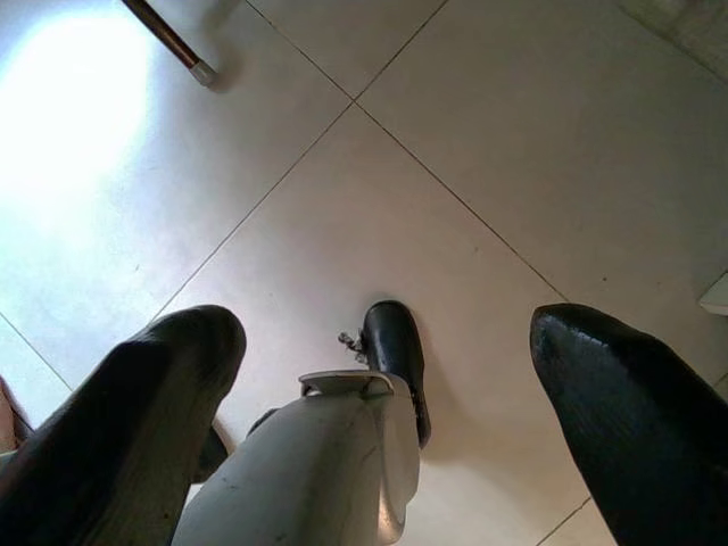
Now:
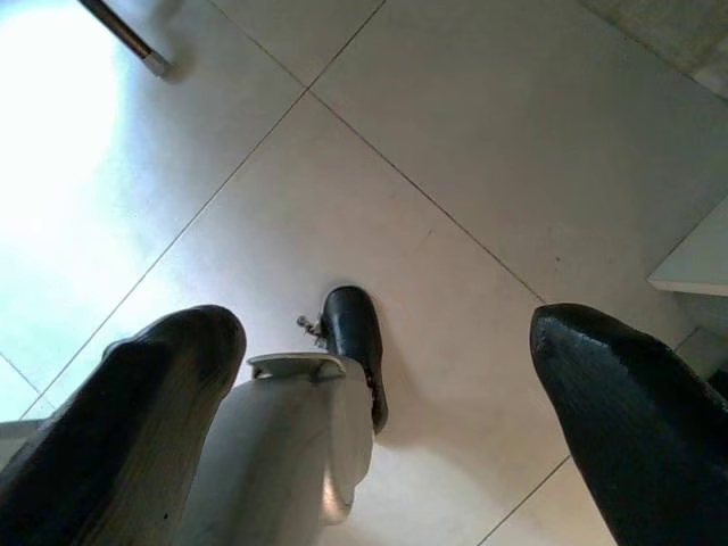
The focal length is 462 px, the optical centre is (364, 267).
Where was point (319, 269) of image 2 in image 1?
[360, 282]
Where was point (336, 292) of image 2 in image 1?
[376, 308]
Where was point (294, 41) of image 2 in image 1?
[341, 53]
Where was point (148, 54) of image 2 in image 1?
[195, 63]
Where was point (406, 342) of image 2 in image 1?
[447, 359]
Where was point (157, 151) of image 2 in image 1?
[201, 161]
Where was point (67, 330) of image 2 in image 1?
[107, 336]
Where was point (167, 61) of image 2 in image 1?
[214, 71]
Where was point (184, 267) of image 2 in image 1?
[225, 277]
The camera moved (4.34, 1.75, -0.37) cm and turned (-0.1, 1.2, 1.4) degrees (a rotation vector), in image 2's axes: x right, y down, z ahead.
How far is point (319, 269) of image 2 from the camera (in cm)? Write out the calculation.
Same point in image 1: (360, 282)
Lens distortion: small
With the camera's turn undone = (360, 282) rotated by (0.1, -1.2, -1.4) degrees = (351, 281)
Shift in x = 351 - 319 = 32 px
Pixels from centre = 351 - 364 = -13 px
Depth = (focal length * move right - pixels from centre * move ahead) / shift = (462 * 4.34 - (-13) * (-0.37)) / 32 = (2005.08 - 4.81) / 32 = 2000.27 / 32 = 62.5 cm
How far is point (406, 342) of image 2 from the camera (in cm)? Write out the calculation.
Same point in image 1: (447, 359)
Lens distortion: small
With the camera's turn undone = (447, 359) rotated by (0.1, -1.2, -1.4) degrees = (439, 356)
Shift in x = 439 - 406 = 33 px
Pixels from centre = 439 - 364 = 75 px
Depth = (focal length * move right - pixels from centre * move ahead) / shift = (462 * 4.34 - 75 * (-0.37)) / 33 = (2005.08 - (-27.75)) / 33 = 2032.83 / 33 = 61.6 cm
